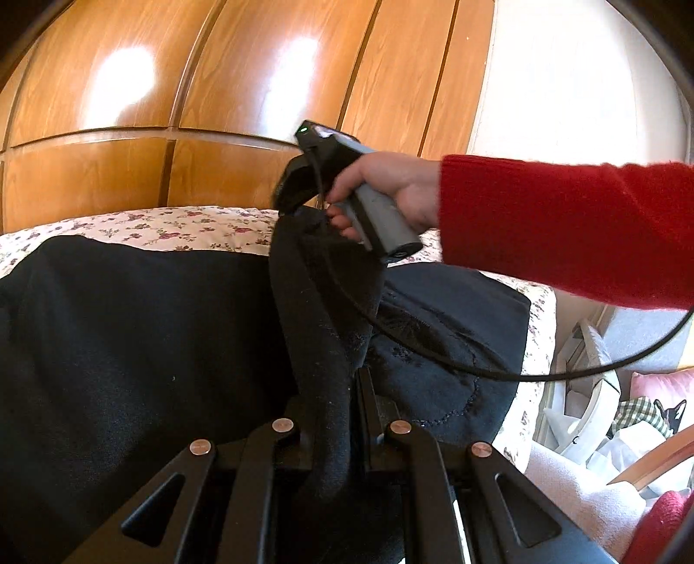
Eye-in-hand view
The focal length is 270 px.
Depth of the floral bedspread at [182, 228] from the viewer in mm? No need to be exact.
The floral bedspread at [182, 228] sits about 276mm away.
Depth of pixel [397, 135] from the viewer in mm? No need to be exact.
Pixel [397, 135] sits about 718mm away.
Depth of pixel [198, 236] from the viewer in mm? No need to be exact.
Pixel [198, 236] sits about 261mm away.
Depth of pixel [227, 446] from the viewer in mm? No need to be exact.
Pixel [227, 446] sits about 67mm away.
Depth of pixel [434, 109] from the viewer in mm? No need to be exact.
Pixel [434, 109] sits about 743mm away.
